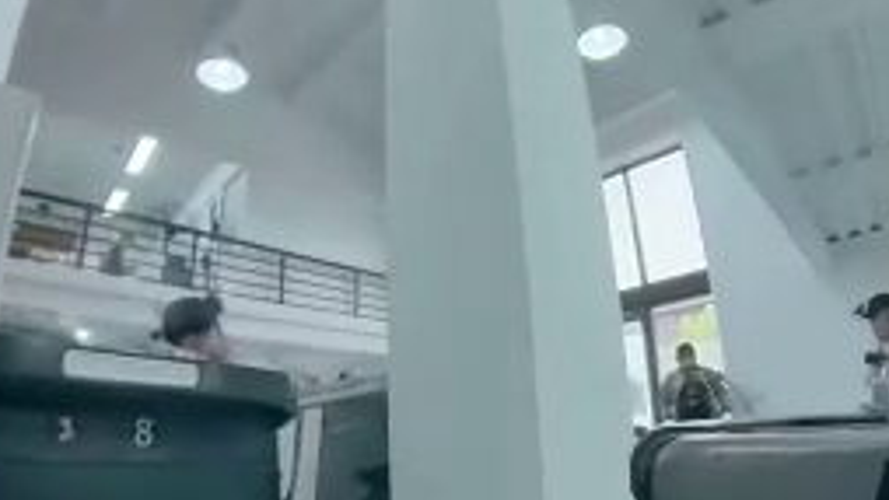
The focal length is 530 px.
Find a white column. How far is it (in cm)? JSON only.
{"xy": [484, 218], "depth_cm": 64.6}
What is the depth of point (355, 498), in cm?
88.1
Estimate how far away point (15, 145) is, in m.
1.131
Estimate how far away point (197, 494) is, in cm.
52.1
